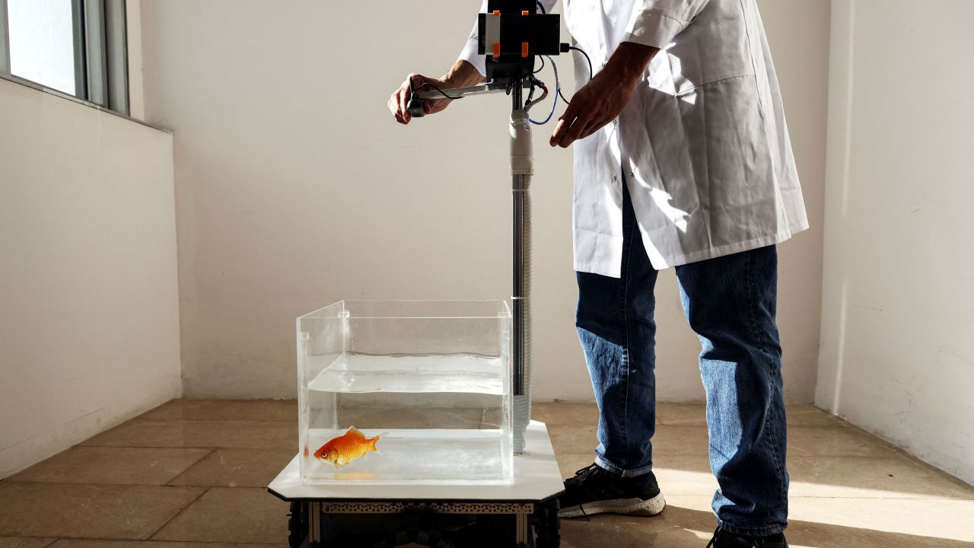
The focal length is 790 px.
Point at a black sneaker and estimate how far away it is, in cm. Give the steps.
Location: (609, 493)
Opposite edges: (562, 493), (663, 495)
Apparent span = √((663 - 562)² + (495 - 493)²) = 101 px
Real span ≈ 25.5 cm
Depth = focal length · real span / apparent span = 790 · 25.5 / 101 = 199.5 cm
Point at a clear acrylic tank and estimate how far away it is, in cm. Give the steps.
Location: (406, 392)
Opposite edges: (299, 396), (510, 388)
Apparent span = √((510 - 299)² + (396 - 388)²) = 211 px
Real span ≈ 44.4 cm
Depth = focal length · real span / apparent span = 790 · 44.4 / 211 = 166.2 cm
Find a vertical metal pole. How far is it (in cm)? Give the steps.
Location: (519, 259)
Opposite edges: (519, 80), (519, 393)
Apparent span = 393 - 80 = 313 px
Real span ≈ 68.9 cm
Depth = focal length · real span / apparent span = 790 · 68.9 / 313 = 173.9 cm
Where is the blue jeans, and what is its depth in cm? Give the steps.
Location: (724, 373)
Opposite edges: (622, 186), (775, 530)
Apparent span = √((775 - 622)² + (530 - 186)²) = 376 px
Real span ≈ 80.1 cm
Depth = focal length · real span / apparent span = 790 · 80.1 / 376 = 168.3 cm
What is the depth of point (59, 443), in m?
2.50
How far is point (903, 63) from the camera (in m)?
2.55
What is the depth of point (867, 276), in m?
2.78
